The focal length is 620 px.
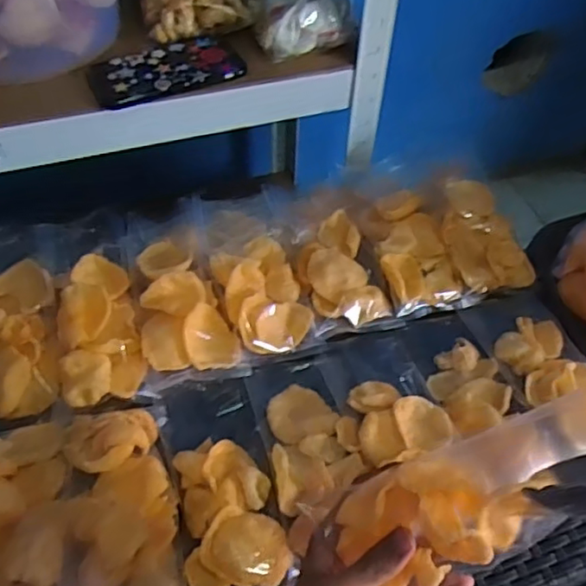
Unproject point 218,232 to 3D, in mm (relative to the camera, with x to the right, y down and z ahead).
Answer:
(-77, -62, 631)

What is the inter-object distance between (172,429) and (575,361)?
368mm

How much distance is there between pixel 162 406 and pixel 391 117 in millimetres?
1082

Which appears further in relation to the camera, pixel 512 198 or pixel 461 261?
pixel 512 198

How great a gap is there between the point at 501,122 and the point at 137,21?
0.971 meters

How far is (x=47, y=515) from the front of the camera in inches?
18.41

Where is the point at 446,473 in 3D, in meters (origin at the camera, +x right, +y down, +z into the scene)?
(0.092, 0.109, 0.371)

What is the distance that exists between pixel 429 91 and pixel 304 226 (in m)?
0.880

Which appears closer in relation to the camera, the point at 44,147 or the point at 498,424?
the point at 498,424

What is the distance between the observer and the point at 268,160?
1.064m

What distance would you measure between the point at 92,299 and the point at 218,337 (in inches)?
4.66

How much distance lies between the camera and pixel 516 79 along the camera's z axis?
1.187m

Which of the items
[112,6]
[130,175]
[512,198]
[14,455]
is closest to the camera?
[14,455]

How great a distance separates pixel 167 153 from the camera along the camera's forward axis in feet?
3.594

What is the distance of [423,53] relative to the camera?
52.63 inches

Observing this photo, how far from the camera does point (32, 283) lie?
0.577m

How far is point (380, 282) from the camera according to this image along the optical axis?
0.624 metres

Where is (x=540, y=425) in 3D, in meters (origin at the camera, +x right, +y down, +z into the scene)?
(0.207, 0.111, 0.515)

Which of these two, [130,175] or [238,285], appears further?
[130,175]

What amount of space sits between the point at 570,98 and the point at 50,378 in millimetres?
1231

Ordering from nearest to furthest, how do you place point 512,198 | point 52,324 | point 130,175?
point 52,324 → point 130,175 → point 512,198

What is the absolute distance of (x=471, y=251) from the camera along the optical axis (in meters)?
0.640

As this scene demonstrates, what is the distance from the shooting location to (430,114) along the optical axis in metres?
1.419
